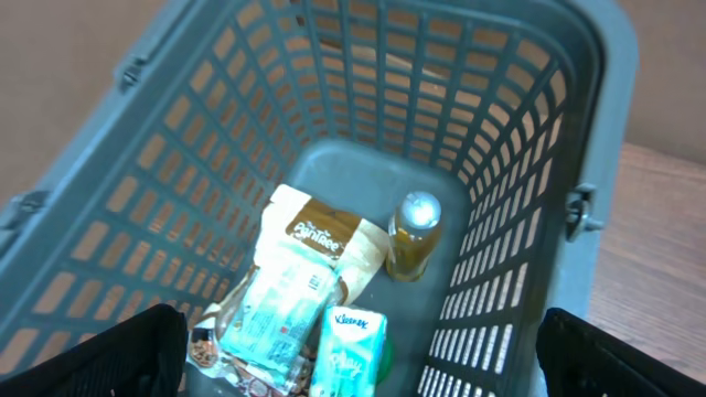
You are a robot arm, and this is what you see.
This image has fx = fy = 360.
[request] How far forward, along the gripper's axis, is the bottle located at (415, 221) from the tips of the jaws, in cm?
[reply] 16.3
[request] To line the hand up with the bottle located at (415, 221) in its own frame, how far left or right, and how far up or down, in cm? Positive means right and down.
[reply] (4.6, 6.0)
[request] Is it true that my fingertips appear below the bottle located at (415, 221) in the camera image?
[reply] yes
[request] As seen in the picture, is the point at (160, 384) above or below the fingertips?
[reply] below
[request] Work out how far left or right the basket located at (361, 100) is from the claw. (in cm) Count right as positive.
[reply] 0.8
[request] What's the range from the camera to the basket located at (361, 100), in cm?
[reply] 39.8
